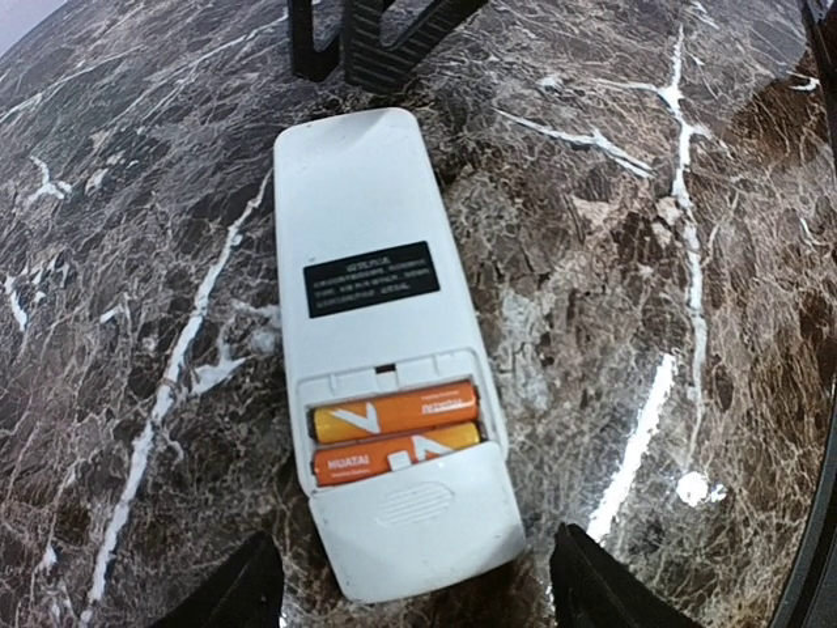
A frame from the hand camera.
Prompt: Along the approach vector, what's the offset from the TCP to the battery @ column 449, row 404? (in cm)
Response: 3.2 cm

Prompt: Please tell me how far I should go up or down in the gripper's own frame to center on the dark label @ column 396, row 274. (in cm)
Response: up 4.7 cm

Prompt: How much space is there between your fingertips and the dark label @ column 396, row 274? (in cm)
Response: 7.4 cm

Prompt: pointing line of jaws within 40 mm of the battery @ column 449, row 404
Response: yes

